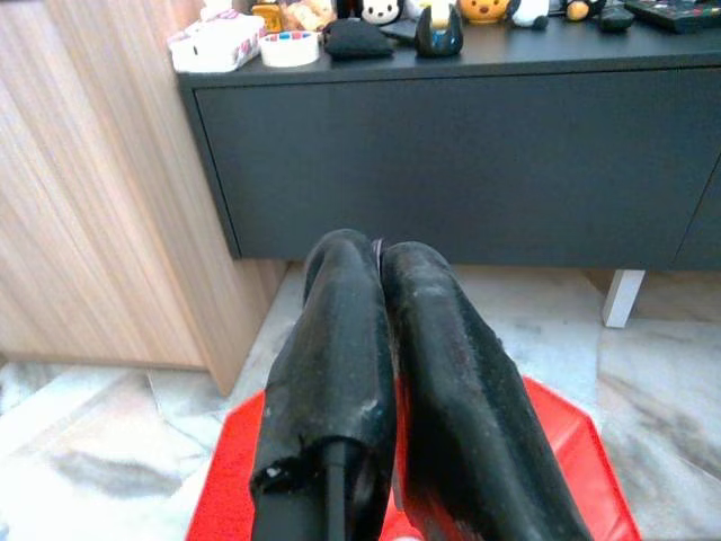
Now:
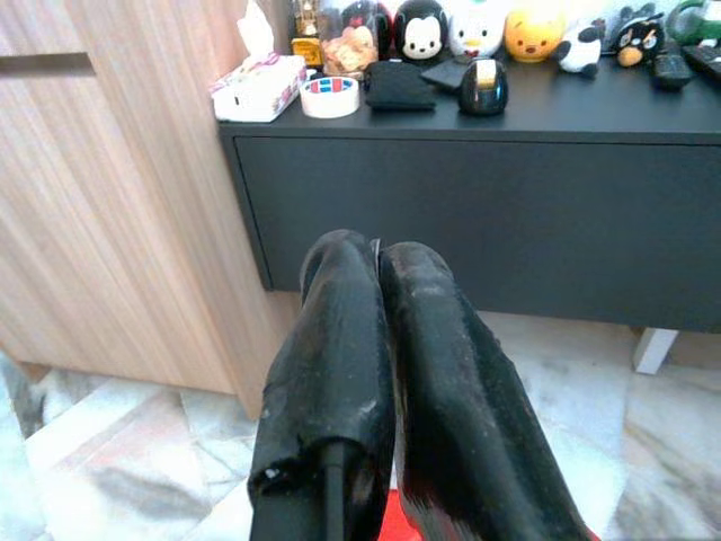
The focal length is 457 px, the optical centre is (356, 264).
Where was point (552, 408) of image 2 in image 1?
[528, 364]
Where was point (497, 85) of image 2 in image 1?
[451, 25]
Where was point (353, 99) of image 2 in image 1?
[313, 49]
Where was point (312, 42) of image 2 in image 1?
[272, 8]
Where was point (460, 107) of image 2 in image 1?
[417, 52]
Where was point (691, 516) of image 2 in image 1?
[666, 452]
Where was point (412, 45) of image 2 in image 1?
[371, 9]
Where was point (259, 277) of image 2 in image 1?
[226, 242]
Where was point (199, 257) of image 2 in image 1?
[161, 210]
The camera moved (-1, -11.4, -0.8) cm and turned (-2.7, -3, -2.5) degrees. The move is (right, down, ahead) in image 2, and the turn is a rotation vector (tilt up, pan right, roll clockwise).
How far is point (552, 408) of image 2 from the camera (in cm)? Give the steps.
Same point in image 1: (528, 364)
Lens distortion: small
Without the rotation = (528, 364) rotated by (2.7, 3, 2.5) degrees = (550, 351)
Parallax in y = 351 - 408 = -57 px
Pixels from centre = 351 - 264 = 87 px
Depth = (focal length * move down - pixels from centre * move ahead) / parallax = (457 * (-11.4) - 87 * (-0.8)) / (-57) = (-5209.8 - (-69.6)) / (-57) = -5140.2 / (-57) = 90.2 cm
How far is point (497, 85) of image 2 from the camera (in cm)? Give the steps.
Same point in image 1: (451, 25)
Lens distortion: small
Without the rotation = (451, 25) rotated by (2.7, 3, 2.5) degrees = (490, -1)
Parallax in y = -1 - 85 = -86 px
Pixels from centre = -1 - 264 = -265 px
Depth = (focal length * move down - pixels from centre * move ahead) / parallax = (457 * (-11.4) - (-265) * (-0.8)) / (-86) = (-5209.8 - 212) / (-86) = -5421.8 / (-86) = 63.0 cm
